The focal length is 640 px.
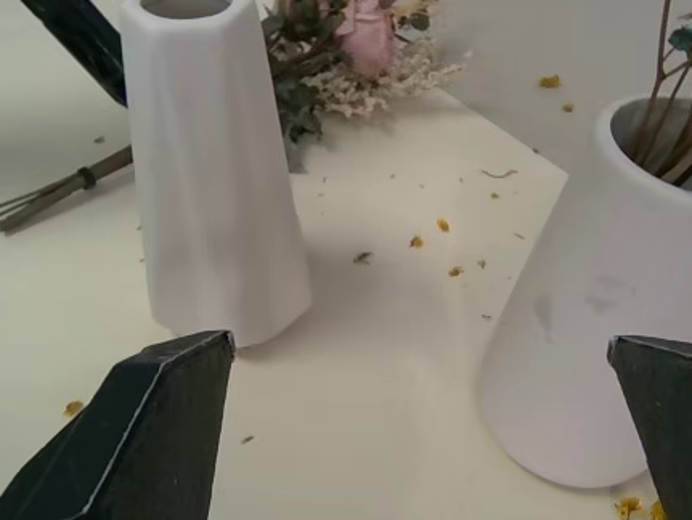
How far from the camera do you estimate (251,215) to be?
0.25m

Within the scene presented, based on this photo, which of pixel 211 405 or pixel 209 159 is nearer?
pixel 211 405

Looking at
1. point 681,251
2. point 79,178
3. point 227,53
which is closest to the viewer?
point 681,251

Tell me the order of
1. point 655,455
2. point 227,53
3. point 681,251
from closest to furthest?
point 655,455 → point 681,251 → point 227,53

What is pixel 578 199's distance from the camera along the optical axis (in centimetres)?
19.6

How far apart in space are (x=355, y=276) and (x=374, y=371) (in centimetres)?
6.1

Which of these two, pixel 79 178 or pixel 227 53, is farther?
pixel 79 178

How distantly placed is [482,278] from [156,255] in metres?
0.17

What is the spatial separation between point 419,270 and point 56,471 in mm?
290

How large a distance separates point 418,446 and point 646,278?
12.9 cm

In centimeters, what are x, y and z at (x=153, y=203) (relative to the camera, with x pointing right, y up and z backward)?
(-7.4, 2.2, -24.8)

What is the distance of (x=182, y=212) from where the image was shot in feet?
0.80

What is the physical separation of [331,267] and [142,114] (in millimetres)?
141

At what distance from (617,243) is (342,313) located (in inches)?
6.33

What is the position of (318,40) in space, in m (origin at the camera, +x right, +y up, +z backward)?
(-0.017, 0.140, -0.412)

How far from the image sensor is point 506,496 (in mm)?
254

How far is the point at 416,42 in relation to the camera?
48.8 centimetres

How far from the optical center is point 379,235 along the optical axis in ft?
1.19

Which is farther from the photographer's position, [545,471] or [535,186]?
[535,186]

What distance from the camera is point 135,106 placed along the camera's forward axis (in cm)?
22.8

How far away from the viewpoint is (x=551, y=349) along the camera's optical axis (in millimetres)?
216

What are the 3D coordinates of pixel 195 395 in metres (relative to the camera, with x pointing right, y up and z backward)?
(-0.020, -0.018, -0.085)

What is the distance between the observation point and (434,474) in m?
0.26
